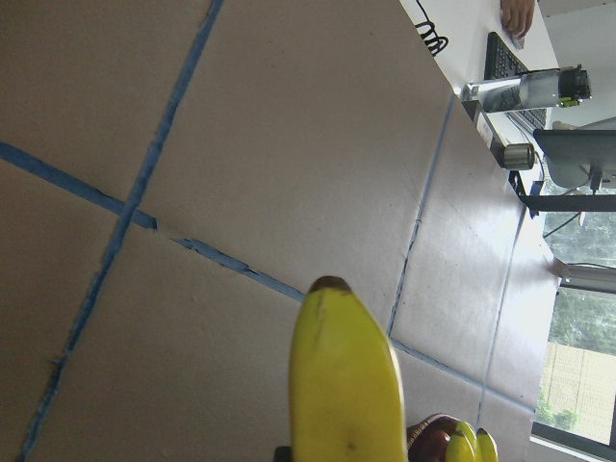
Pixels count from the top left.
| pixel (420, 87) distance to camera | 24.8 inches. |
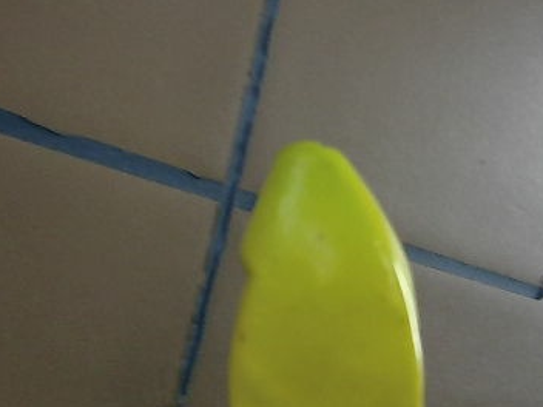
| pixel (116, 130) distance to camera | 13.1 inches. |
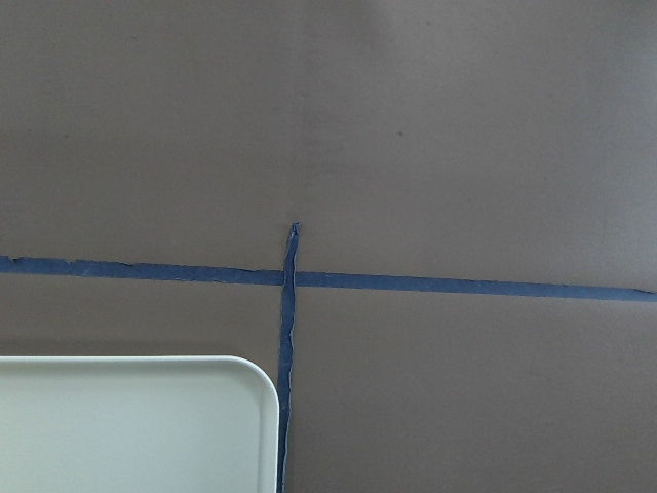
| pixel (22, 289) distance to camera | 11.1 inches. |
